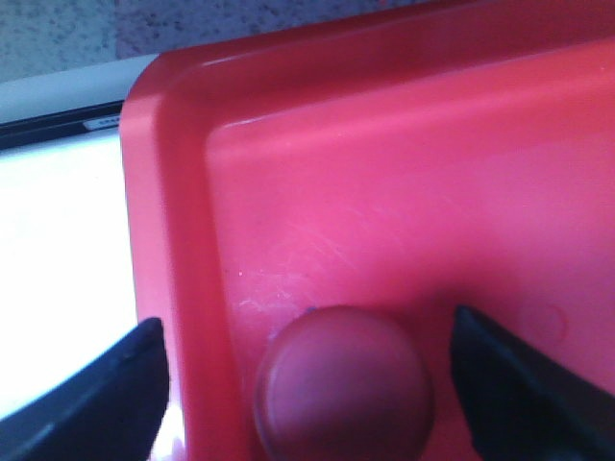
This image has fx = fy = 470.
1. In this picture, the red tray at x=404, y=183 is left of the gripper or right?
The red tray at x=404, y=183? right.
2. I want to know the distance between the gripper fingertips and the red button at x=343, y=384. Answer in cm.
About 2.0 cm straight-line.
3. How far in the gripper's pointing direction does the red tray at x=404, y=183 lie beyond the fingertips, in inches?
3.3 in from the fingertips.
